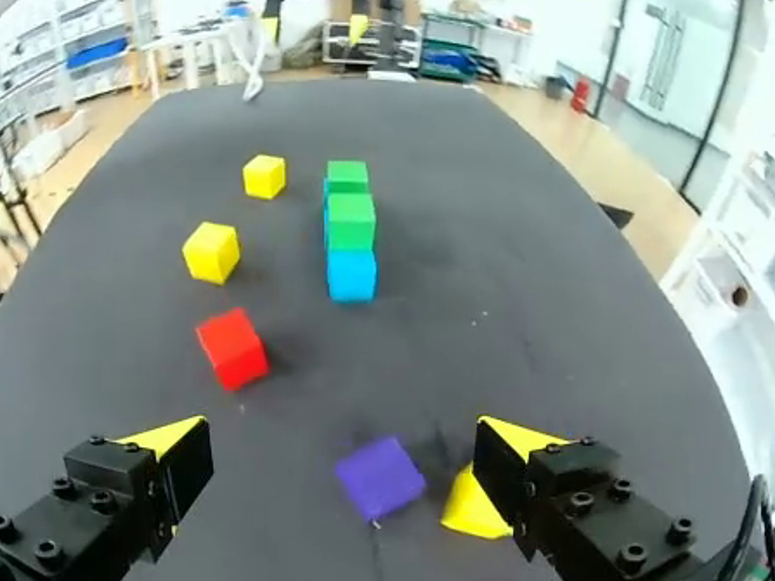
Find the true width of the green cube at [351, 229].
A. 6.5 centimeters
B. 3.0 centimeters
B. 3.0 centimeters
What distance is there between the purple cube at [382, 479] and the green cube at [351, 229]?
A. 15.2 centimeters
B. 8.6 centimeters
A. 15.2 centimeters
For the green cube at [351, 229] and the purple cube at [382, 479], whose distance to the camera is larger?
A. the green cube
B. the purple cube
A. the green cube
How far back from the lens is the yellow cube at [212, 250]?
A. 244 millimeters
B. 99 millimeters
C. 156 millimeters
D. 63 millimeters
A. 244 millimeters
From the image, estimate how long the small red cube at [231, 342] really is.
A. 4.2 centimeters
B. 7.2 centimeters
A. 4.2 centimeters
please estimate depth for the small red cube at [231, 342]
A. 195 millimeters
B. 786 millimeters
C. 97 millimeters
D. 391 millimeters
A. 195 millimeters
